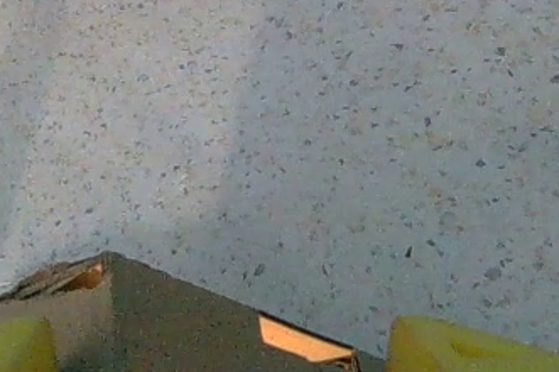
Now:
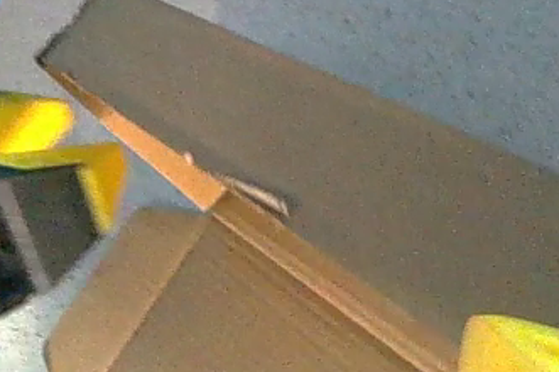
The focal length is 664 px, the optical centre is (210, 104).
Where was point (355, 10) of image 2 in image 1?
[520, 35]
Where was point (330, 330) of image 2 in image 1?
out of view
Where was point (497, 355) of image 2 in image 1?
on the gripper
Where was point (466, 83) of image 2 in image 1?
out of view
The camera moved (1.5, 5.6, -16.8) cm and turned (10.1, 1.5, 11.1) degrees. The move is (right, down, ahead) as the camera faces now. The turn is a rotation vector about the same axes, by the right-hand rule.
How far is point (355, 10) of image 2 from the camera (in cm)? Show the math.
In image 1: (520, 35)
Lens distortion: small
Corrected for the turn = (520, 35) rotated by (-10.1, -1.5, -11.1) degrees = (489, 96)
Shift in x = 489 − 355 = 134 px
Pixels from centre = 489 − 210 = 279 px
Depth = (focal length × move right − pixels from centre × move ahead) ÷ shift = (664 × 1.5 − 279 × (-16.8)) ÷ 134 = (996 − (-4687.2)) ÷ 134 = 5683.2 ÷ 134 = 42.4 cm
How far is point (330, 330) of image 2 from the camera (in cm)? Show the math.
In image 1: out of view, so can't triangulate
Depth by eye ≈ 33.6 cm
